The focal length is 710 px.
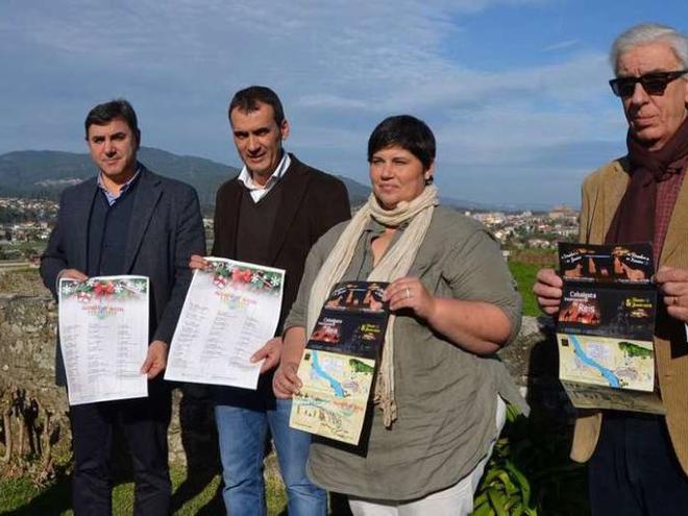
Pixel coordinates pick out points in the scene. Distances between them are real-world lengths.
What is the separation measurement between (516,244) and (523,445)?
33142mm

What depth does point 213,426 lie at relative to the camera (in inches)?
210

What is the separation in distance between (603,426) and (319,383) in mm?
1073

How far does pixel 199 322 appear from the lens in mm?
3581

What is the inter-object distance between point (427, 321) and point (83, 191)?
87.2 inches

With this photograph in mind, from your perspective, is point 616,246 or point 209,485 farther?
point 209,485

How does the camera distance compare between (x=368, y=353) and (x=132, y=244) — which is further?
(x=132, y=244)

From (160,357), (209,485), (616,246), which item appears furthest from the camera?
(209,485)

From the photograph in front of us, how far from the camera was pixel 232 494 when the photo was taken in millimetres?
3742

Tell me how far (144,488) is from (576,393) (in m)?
2.48

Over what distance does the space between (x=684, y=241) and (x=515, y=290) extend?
70 centimetres

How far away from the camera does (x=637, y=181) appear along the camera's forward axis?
2.57m

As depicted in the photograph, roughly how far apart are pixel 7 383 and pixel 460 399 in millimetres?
4198

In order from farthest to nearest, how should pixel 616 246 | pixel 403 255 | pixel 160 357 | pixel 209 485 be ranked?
1. pixel 209 485
2. pixel 160 357
3. pixel 403 255
4. pixel 616 246

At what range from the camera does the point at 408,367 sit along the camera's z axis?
9.18 ft

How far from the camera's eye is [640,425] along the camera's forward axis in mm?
2514

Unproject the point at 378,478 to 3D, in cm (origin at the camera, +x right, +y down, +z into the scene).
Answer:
(14, 87, 279)

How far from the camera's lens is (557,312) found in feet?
8.40

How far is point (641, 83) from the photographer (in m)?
2.41

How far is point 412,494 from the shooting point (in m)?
2.74

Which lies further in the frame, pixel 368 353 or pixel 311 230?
pixel 311 230

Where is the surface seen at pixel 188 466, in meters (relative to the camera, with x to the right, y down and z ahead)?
(-1.18, 1.58, 5.39)

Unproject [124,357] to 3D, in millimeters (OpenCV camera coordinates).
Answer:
(-1131, 510, 3654)
